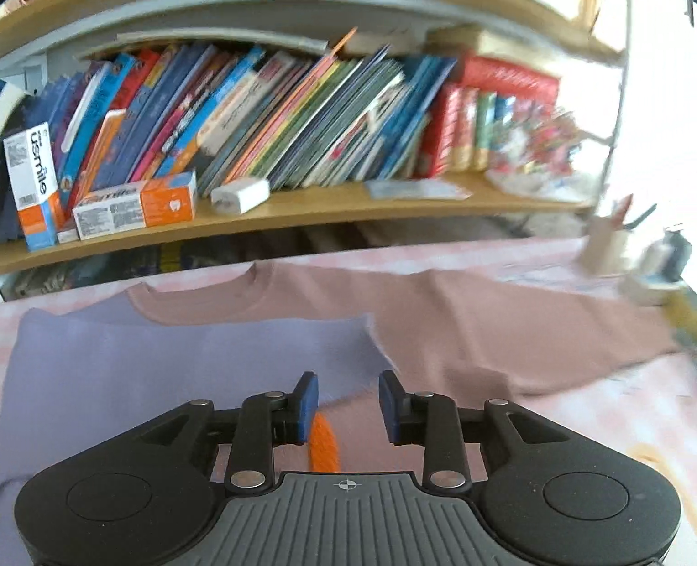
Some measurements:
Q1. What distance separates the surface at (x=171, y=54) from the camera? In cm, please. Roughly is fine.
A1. 27

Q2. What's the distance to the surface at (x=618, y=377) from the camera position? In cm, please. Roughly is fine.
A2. 22

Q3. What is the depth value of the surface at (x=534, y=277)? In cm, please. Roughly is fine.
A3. 34

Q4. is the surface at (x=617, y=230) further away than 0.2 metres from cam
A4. yes

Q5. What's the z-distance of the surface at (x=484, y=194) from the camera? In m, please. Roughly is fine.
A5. 0.44

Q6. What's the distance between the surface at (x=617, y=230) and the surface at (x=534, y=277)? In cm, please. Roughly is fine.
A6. 14

